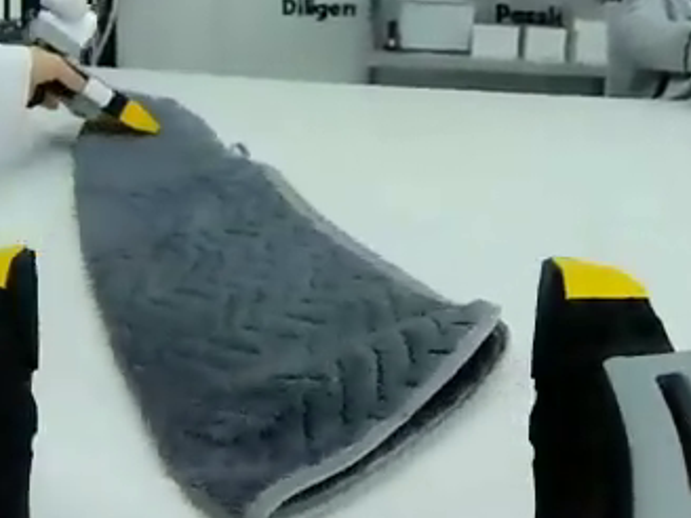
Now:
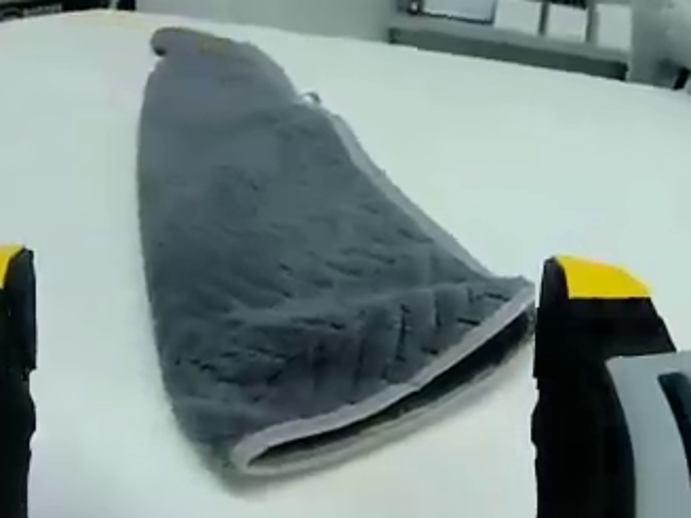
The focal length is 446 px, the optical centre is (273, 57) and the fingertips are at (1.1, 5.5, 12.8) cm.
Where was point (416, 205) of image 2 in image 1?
[365, 246]
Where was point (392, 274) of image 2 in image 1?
[356, 317]
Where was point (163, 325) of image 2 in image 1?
[144, 396]
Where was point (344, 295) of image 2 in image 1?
[314, 344]
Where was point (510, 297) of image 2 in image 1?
[476, 322]
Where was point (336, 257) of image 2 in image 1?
[297, 309]
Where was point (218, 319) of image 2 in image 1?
[200, 387]
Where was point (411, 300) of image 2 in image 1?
[380, 340]
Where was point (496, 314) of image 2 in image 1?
[465, 340]
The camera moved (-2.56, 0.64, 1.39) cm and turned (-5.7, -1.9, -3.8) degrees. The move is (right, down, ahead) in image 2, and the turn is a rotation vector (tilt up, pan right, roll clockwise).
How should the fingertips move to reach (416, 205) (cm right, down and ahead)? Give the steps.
Match in image 1: (365, 246)
Lens distortion: too large to triangulate
Depth by eye: about 27.7 cm
Right of the camera: about 9.5 cm
Down from the camera: about 9.9 cm
From the fingertips = (right, down, depth) - fingertips = (9.5, 9.9, 27.7) - (1.1, 5.5, 12.8) = (8.4, 4.4, 14.9) cm
Is that point where the fingertips would close? no
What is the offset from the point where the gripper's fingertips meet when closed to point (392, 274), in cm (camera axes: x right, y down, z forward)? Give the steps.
Match in image 1: (356, 317)
Lens distortion: too large to triangulate
Depth by eye: about 19.5 cm
Right of the camera: about 5.8 cm
Down from the camera: about 10.7 cm
From the fingertips = (right, down, depth) - fingertips = (5.8, 10.7, 19.5) - (1.1, 5.5, 12.8) = (4.7, 5.2, 6.7) cm
Is that point where the fingertips would close? no
